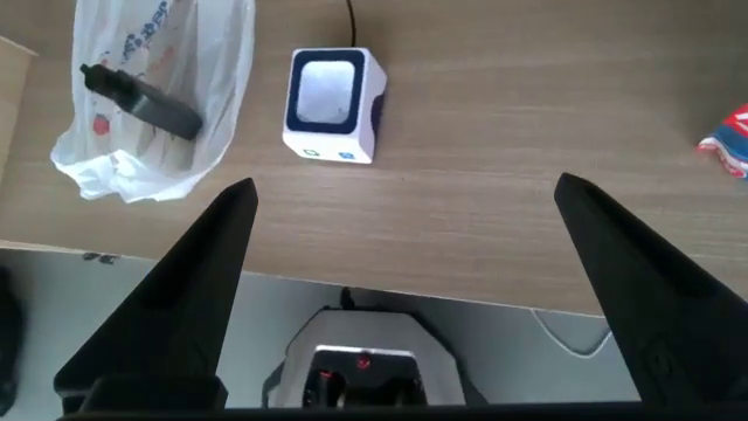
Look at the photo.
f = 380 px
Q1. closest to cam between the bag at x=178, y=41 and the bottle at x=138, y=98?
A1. the bottle

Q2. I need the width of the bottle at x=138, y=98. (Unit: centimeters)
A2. 4.1 cm

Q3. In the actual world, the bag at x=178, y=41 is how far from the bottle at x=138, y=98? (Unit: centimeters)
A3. 14.3 cm

